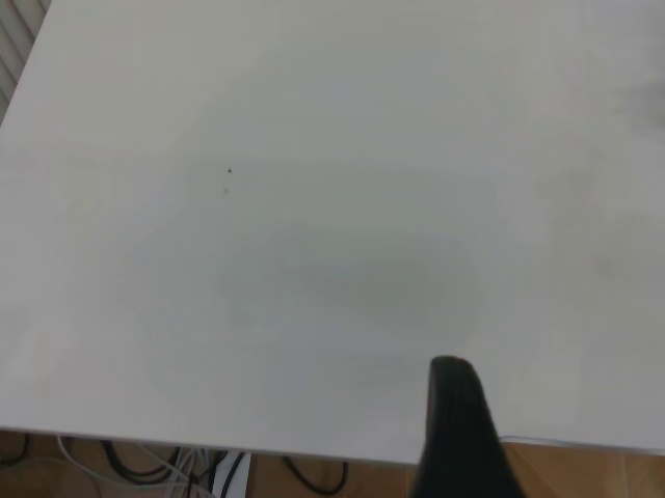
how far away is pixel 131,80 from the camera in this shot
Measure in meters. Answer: Depth: 0.625 m.
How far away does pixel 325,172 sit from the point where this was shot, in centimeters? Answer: Depth: 57.2 cm.
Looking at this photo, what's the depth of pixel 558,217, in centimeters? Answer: Roughly 54.5 cm.
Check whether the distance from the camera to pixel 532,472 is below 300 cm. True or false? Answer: true
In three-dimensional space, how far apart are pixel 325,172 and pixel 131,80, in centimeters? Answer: About 22.0 cm apart.
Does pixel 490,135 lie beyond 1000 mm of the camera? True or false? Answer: false
